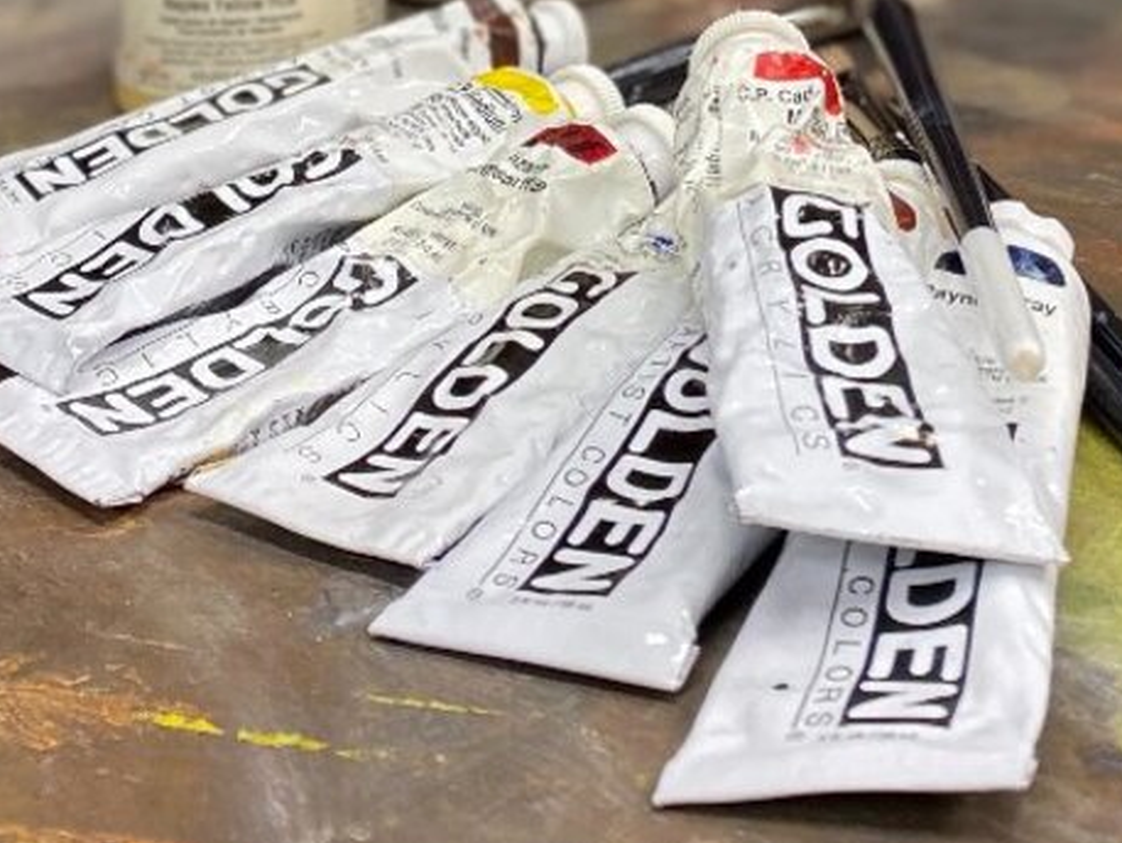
dist point [748, 219] to the white paint tube at pixel [329, 314]: 91 millimetres.
dist point [351, 165] to point [25, 329]: 84 millimetres.
viewer distance to the white paint tube at pixel [329, 314]: 757 millimetres.
distance camera to point [812, 611]: 664 millimetres.
camera-to-point [351, 165] distance: 800 millimetres.
